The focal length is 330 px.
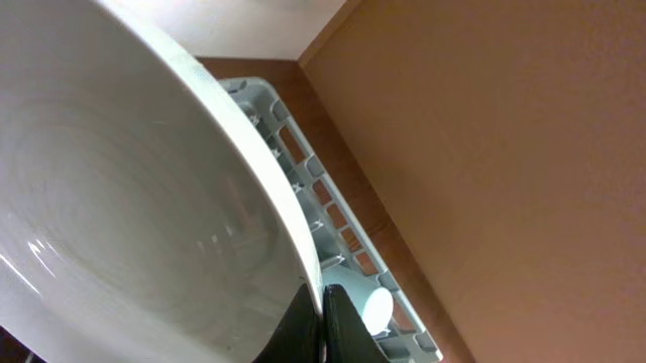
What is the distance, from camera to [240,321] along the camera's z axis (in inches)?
5.60

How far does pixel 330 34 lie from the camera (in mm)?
678

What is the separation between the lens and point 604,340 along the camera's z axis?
0.505 metres

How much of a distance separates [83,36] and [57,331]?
0.144 meters

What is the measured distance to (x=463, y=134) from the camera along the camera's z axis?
0.562m

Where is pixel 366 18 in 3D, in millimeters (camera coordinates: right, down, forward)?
(89, -309, 621)

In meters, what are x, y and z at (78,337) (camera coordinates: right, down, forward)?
(-0.118, 0.076, 0.158)

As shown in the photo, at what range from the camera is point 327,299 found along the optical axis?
0.263ft

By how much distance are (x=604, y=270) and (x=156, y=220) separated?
0.618 m

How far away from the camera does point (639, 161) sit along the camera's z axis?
1.426 ft

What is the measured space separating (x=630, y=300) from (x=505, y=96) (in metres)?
0.350

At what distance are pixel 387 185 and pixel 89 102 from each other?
612 millimetres

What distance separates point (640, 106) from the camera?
423mm

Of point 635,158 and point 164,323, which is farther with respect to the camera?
point 635,158

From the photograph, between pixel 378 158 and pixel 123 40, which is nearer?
pixel 123 40

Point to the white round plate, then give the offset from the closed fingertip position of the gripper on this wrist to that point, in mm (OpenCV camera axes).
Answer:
(122, 203), offset (-76, -26, 31)

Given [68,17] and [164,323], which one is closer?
[68,17]

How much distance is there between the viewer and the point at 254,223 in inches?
4.39
